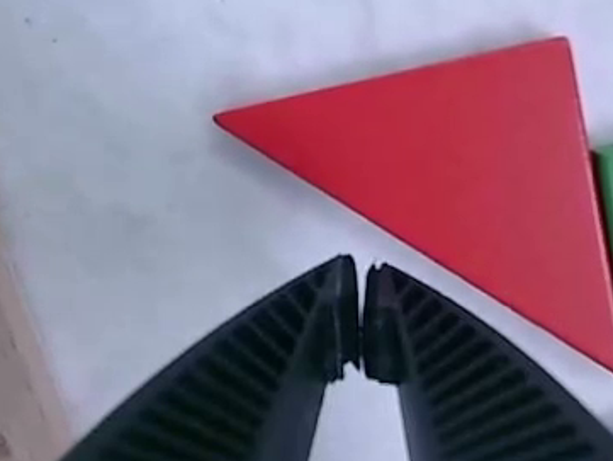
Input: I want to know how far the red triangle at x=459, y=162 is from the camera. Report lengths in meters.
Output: 0.153 meters
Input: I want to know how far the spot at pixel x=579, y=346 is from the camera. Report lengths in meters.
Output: 0.160 meters
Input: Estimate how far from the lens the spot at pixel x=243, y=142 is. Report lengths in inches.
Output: 6.2 inches
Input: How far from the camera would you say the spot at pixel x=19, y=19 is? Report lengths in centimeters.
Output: 16.4 centimeters
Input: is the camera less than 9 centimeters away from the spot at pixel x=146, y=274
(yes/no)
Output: no
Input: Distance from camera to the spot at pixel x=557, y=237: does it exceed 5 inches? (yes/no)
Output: yes
